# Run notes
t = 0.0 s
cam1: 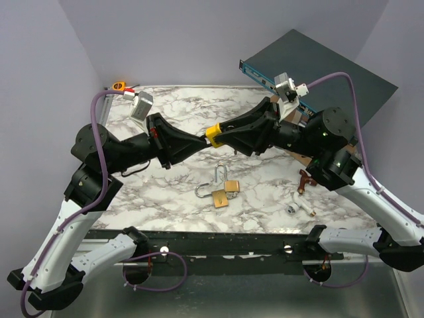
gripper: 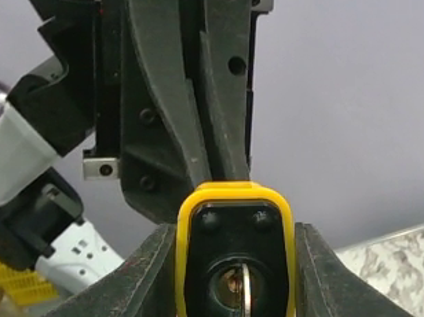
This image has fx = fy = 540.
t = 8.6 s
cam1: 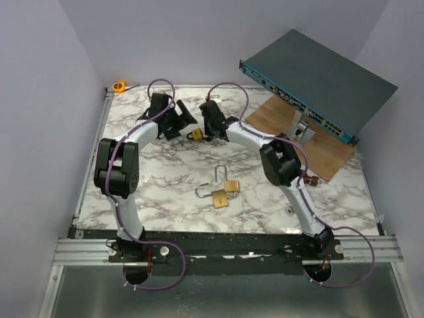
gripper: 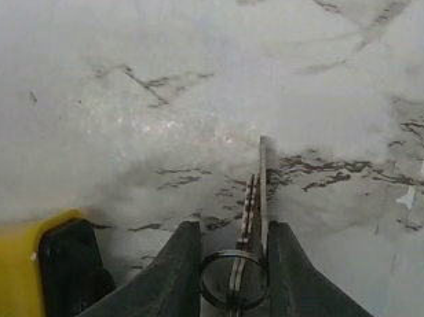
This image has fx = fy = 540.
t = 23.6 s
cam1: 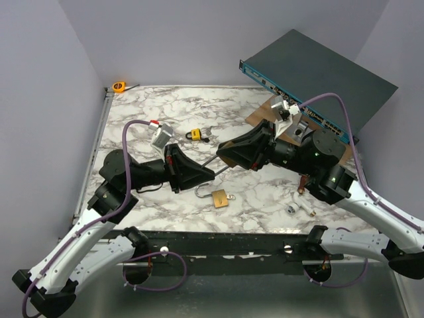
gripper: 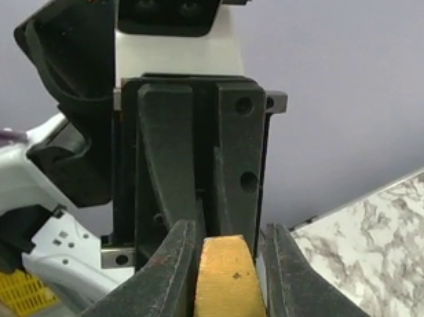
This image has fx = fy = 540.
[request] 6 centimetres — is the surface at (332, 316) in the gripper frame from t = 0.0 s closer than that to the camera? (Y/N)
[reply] N
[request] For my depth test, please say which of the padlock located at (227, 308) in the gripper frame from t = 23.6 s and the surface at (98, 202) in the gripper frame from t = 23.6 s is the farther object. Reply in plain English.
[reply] Farther: the surface at (98, 202) in the gripper frame from t = 23.6 s
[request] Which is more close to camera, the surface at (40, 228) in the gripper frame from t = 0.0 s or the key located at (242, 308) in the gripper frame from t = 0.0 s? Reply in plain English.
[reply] The key located at (242, 308) in the gripper frame from t = 0.0 s sits closer.
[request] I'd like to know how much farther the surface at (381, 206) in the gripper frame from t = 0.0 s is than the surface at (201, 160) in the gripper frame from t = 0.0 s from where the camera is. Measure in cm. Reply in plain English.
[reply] 63.8 centimetres behind.
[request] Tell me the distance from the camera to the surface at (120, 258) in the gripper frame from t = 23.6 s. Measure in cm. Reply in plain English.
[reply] Depth: 26.5 centimetres.
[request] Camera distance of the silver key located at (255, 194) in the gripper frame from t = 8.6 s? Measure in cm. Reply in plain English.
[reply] It's roughly 15.2 centimetres from the lens.
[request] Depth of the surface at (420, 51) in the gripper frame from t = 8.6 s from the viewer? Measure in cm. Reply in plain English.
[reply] Around 14.3 centimetres.
